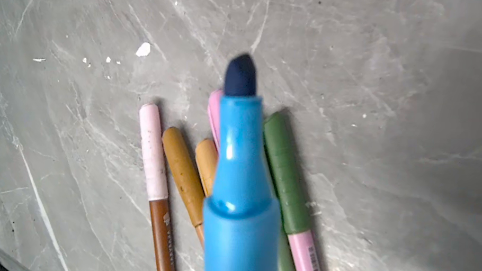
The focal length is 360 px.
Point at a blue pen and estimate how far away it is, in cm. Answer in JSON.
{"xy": [239, 207], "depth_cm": 6.4}
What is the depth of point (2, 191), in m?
0.340
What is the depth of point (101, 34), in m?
0.269
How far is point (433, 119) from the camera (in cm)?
15.7
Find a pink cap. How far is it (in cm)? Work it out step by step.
Location: (148, 113)
Edge pixels: (148, 104), (157, 199)
Apparent size = √((157 − 148)² + (199 − 104)²) = 95 px
Physical size ≈ 5.7 cm
Distance = focal length × physical size / apparent size = 360 × 5.7 / 95 = 21.6 cm
